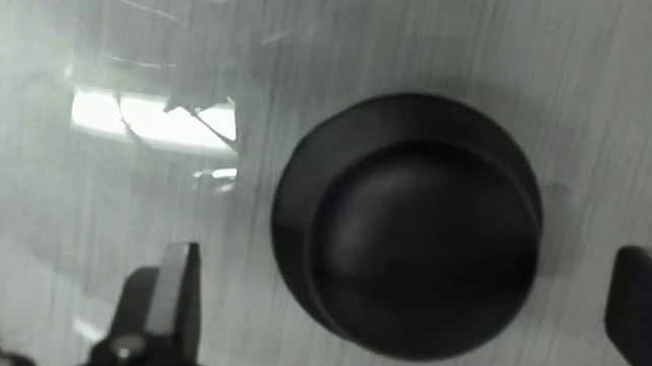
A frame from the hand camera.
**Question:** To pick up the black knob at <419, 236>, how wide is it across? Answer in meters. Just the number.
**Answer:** 0.059

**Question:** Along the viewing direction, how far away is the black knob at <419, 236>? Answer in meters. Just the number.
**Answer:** 0.156

